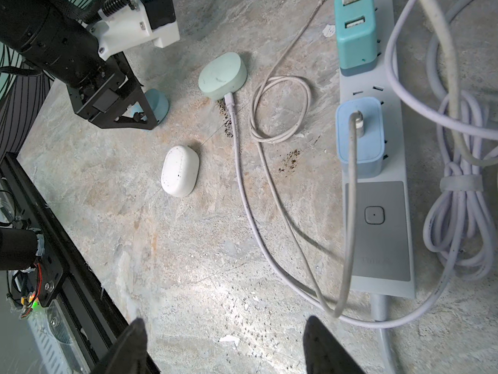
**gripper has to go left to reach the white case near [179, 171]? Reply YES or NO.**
YES

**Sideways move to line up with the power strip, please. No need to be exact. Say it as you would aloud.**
right: one hundred fourteen millimetres

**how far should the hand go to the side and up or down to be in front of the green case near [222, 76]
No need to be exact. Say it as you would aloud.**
right: one millimetre; up: sixty-two millimetres

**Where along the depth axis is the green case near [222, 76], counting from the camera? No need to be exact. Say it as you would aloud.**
two hundred ninety-eight millimetres

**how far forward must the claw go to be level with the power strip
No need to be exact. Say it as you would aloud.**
eighty-eight millimetres

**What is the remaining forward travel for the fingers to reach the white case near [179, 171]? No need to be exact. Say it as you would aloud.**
two hundred ten millimetres

